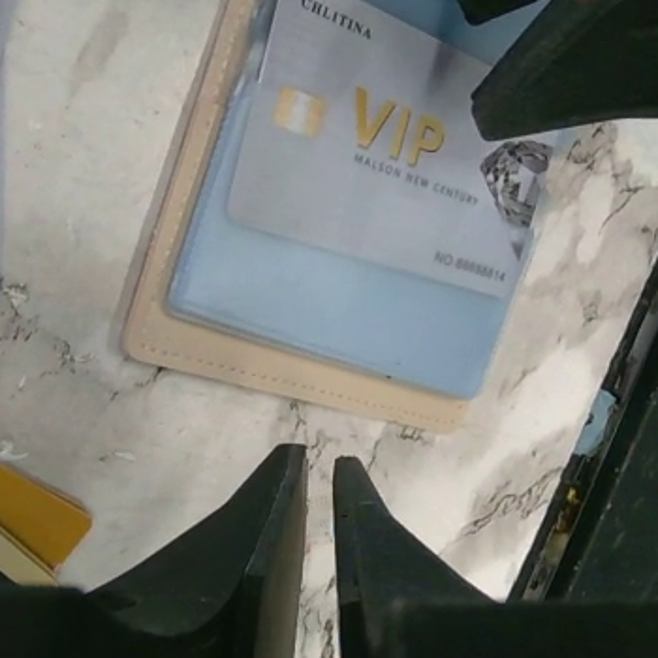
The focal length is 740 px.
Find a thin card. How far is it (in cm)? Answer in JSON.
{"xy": [367, 162], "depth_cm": 17.3}
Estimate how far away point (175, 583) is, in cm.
8.1
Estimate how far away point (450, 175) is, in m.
0.185
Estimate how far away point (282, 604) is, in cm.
11.2
